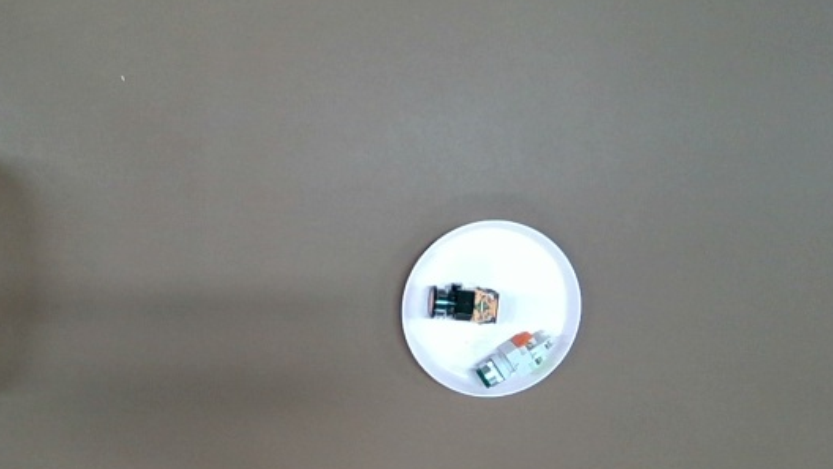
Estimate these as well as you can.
1. The white plate at <510, 258> width? Give it in cm.
18.3 cm.
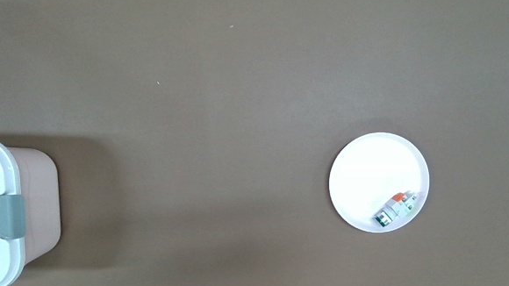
2. The small white plate at <379, 166> width? Give it in cm.
18.4 cm.
